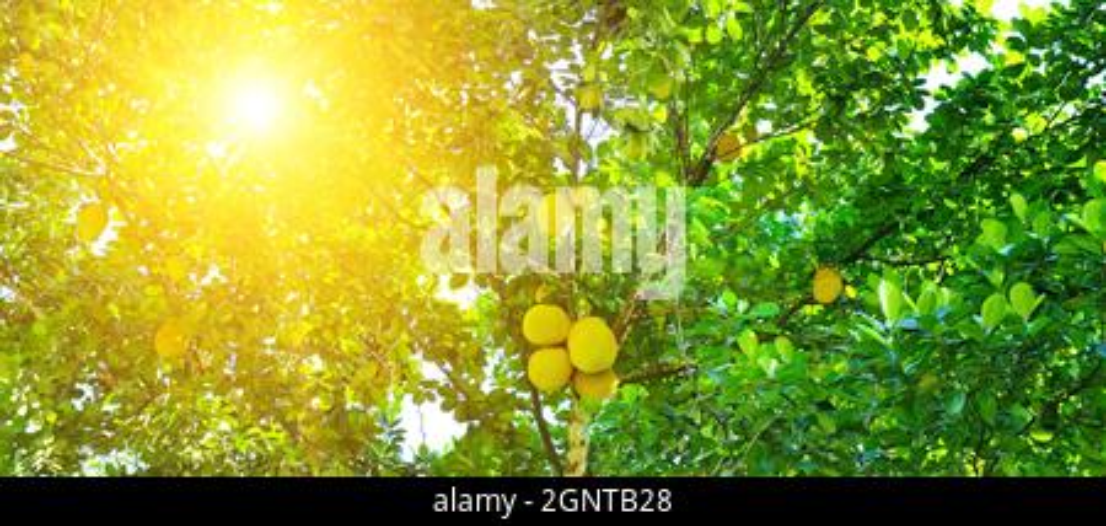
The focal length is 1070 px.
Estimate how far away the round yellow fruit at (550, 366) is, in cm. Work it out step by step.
Edge pixels: (526, 369), (573, 369)
Real size ≈ 17.3 cm
Size in pixels = 573 - 526 = 47 px
Distance = focal length · real size / size in pixels = 1070 · 17.3 / 47 = 393.9 cm
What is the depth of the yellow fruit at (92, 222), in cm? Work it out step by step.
Edge pixels: (92, 202), (92, 242)
Real size ≈ 15.6 cm
Size in pixels = 242 - 202 = 40 px
Distance = focal length · real size / size in pixels = 1070 · 15.6 / 40 = 417.3 cm
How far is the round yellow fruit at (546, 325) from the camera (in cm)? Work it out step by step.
Edge pixels: (521, 324), (571, 324)
Real size ≈ 18.1 cm
Size in pixels = 571 - 521 = 50 px
Distance = focal length · real size / size in pixels = 1070 · 18.1 / 50 = 387.3 cm
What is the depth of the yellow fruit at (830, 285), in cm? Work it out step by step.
Edge pixels: (828, 266), (828, 304)
Real size ≈ 18.1 cm
Size in pixels = 304 - 266 = 38 px
Distance = focal length · real size / size in pixels = 1070 · 18.1 / 38 = 509.7 cm
